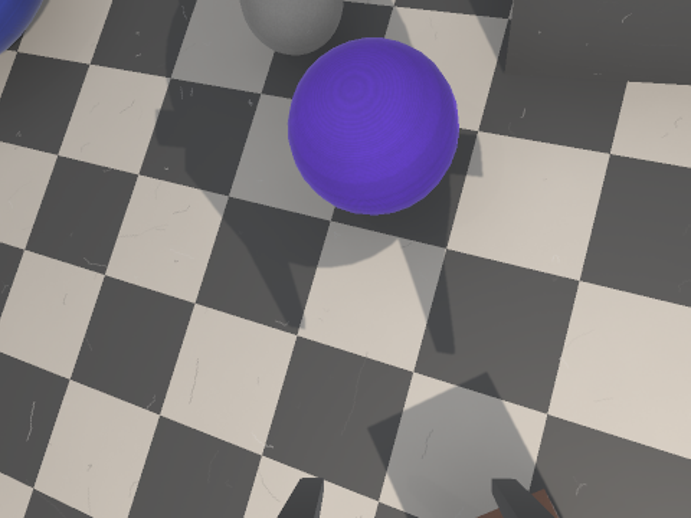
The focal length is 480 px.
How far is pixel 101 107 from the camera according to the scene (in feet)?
0.749

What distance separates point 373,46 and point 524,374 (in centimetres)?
11.7

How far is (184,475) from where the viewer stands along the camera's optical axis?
0.619 ft

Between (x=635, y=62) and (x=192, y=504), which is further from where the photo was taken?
(x=192, y=504)

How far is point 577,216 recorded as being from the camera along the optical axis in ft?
0.547

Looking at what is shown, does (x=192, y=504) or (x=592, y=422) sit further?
(x=192, y=504)

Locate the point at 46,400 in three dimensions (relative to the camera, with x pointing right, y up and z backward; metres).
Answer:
(-0.129, -0.061, -0.210)

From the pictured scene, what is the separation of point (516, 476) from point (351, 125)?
12.6 cm

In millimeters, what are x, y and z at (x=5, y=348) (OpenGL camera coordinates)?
(-153, -41, -220)

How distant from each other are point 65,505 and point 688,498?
0.230 m

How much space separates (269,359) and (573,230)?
122 mm

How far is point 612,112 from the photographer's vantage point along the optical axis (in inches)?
6.66

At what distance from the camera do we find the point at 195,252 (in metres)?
0.203

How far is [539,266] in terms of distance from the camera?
167 mm

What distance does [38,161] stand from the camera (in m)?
0.233

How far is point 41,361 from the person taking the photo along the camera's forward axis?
8.43 inches

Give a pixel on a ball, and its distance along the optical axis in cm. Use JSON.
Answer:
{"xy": [373, 125], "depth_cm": 13.3}
